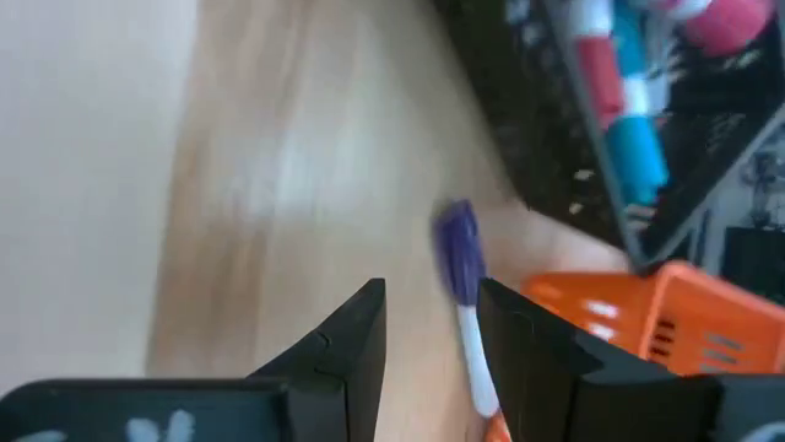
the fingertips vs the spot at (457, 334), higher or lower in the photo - higher
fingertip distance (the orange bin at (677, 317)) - 15.9 centimeters
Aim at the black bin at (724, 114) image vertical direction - up
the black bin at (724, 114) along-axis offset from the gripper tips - 6.4 centimeters
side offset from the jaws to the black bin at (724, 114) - right 11.9 centimeters
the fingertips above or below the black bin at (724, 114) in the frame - below
